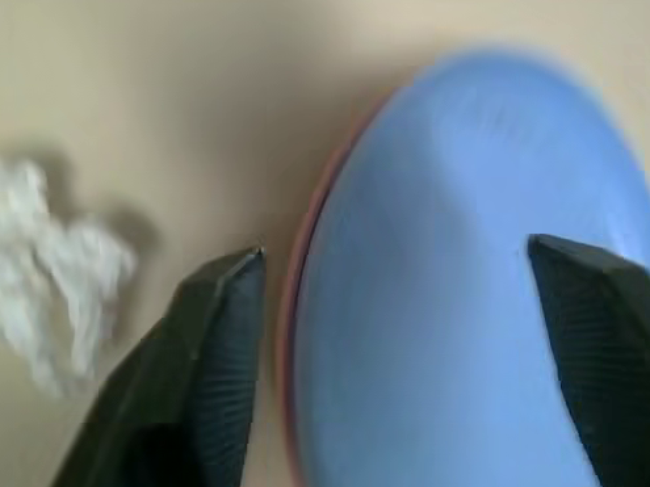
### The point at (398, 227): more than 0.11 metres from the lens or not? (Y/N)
Y.

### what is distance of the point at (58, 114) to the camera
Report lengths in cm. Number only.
12.1

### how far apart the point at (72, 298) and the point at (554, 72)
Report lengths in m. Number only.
0.185

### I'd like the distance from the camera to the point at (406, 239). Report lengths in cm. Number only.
15.7

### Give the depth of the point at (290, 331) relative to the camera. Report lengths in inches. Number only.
4.9

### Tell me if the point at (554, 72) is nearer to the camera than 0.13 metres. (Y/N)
N.

